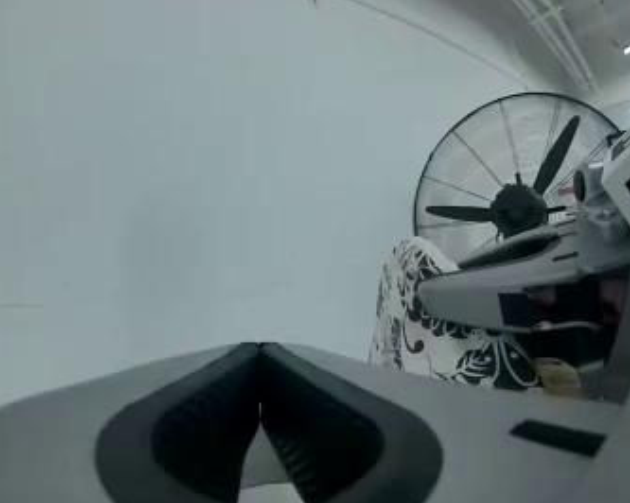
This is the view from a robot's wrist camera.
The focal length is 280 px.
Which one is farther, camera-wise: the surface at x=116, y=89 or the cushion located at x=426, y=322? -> surface at x=116, y=89
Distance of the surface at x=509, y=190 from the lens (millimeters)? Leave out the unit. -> 708
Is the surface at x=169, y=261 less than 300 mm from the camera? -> no
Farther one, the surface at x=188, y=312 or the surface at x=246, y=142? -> surface at x=246, y=142
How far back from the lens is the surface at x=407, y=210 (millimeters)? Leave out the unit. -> 1109
